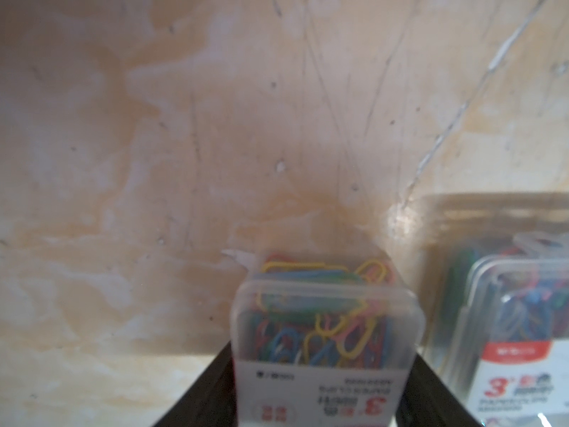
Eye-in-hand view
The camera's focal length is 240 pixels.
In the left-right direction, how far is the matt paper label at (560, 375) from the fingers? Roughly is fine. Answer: 7 cm to the right
